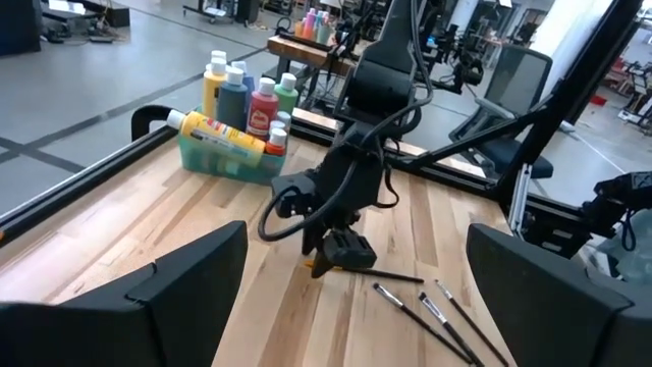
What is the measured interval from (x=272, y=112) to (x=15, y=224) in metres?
0.386

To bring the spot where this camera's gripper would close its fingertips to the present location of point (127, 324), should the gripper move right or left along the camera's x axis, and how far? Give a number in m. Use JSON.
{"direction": "left", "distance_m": 0.043}

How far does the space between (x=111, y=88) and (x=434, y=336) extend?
313.2 centimetres

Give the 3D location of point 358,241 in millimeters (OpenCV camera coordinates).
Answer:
(35, 64, 388)

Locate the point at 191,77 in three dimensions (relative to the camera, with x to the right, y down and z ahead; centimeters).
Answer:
(-138.2, -109.3, 331.3)

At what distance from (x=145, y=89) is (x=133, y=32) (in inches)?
72.58

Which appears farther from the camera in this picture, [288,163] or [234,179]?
[288,163]

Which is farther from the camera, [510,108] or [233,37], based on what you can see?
[233,37]

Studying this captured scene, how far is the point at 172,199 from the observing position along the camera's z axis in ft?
1.681

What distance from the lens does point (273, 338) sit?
36.7 cm

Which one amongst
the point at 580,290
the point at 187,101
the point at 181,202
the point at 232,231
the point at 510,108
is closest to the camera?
the point at 580,290

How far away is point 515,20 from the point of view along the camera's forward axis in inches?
159.31

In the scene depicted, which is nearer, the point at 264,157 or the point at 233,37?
the point at 264,157

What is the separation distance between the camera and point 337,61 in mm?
1709

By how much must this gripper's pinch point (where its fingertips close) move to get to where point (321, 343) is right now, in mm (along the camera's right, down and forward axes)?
(-18, 161, 269)

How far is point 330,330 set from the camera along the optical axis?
394 millimetres

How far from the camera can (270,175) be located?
1.953 feet

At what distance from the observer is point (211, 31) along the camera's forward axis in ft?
16.251

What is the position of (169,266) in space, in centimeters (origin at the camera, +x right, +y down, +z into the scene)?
(-3.6, 1.8, 7.4)

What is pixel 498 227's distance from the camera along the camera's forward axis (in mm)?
699

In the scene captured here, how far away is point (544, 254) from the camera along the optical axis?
8.2 cm

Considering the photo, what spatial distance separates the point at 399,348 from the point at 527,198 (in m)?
0.608

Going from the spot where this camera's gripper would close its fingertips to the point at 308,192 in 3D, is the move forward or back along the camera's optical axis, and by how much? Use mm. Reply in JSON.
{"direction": "forward", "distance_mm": 276}

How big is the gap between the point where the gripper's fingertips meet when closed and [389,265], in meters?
0.430

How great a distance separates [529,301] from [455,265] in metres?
0.522

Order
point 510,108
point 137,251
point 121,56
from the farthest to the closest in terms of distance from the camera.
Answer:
point 121,56, point 510,108, point 137,251

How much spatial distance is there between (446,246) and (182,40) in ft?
15.666
